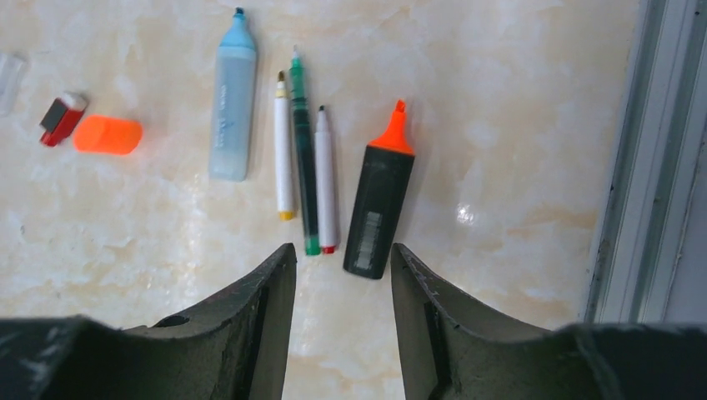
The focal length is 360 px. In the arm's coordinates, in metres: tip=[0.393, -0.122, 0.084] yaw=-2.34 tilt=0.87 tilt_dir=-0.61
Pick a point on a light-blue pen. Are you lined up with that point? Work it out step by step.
Light-blue pen: pixel (237, 56)
Spot straight below the gripper: (363, 237)
Error right in the picture: about -0.075 m
Error up in the picture: about 0.104 m
Picture right, in the arm's axes = (cos(yaw), sin(yaw)) = (cos(-2.34), sin(-2.34)) = (-0.696, -0.718)
Picture up, in the arm's axes = (-sin(yaw), cos(yaw)) = (0.718, -0.696)
Move = error right * picture right + error up * picture up = -0.075 * (-0.696, -0.718) + 0.104 * (0.718, -0.696) = (0.127, -0.019) m
Target = tip + move = (0.393, -0.122) + (0.127, -0.019) = (0.520, -0.141) m
Length of the move = sqrt(0.127^2 + (-0.019)^2) = 0.128 m
Lined up (within 0.02 m)? 0.128 >= 0.02, so no
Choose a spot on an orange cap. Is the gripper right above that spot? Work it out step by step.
Orange cap: pixel (107, 135)
Spot straight below the gripper: (363, 237)
Error right in the picture: about -0.155 m
Error up in the picture: about 0.059 m
Picture right, in the arm's axes = (cos(yaw), sin(yaw)) = (cos(-2.34), sin(-2.34)) = (-0.696, -0.718)
Picture up, in the arm's axes = (-sin(yaw), cos(yaw)) = (0.718, -0.696)
Move = error right * picture right + error up * picture up = -0.155 * (-0.696, -0.718) + 0.059 * (0.718, -0.696) = (0.150, 0.070) m
Target = tip + move = (0.393, -0.122) + (0.150, 0.070) = (0.543, -0.052) m
Length of the move = sqrt(0.150^2 + 0.070^2) = 0.166 m
Lined up (within 0.02 m)? 0.166 >= 0.02, so no
